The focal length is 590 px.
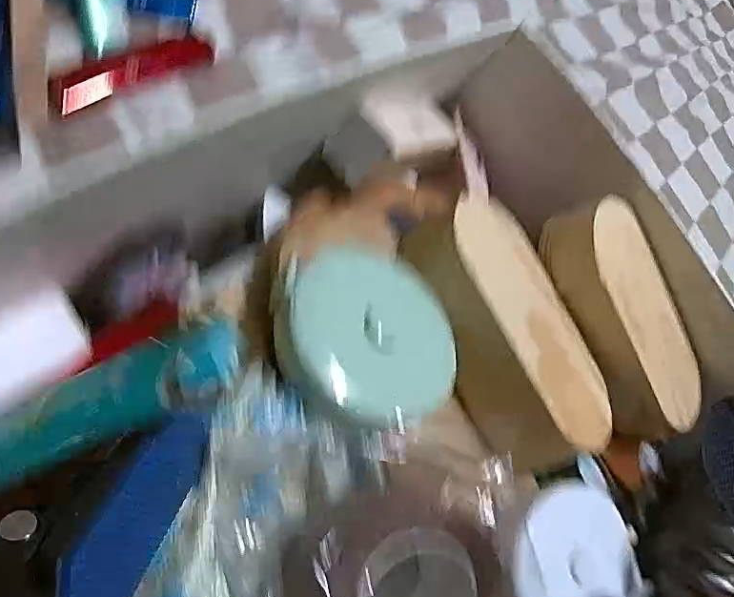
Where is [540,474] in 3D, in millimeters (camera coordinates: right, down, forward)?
(51, 55, 170)

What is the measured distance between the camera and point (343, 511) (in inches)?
4.94

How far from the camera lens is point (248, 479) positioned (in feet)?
0.403

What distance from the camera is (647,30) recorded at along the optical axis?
473 millimetres

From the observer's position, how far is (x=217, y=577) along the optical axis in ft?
0.364

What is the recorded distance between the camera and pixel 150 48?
23.4 centimetres

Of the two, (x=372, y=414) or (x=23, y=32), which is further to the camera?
(x=23, y=32)

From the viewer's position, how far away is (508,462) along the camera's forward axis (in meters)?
0.158

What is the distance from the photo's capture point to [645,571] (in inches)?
6.49

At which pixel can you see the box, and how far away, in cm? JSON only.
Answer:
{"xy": [260, 123], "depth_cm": 13.6}

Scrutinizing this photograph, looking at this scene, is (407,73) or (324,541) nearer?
(324,541)

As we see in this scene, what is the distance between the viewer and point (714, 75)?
0.507m

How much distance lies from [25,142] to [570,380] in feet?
0.717

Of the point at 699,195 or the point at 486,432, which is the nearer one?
the point at 486,432

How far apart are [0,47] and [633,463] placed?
29.0 cm

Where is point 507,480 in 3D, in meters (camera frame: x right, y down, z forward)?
(0.036, 0.049, 0.147)

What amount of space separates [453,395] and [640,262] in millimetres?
83

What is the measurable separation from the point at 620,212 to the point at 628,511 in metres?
0.106
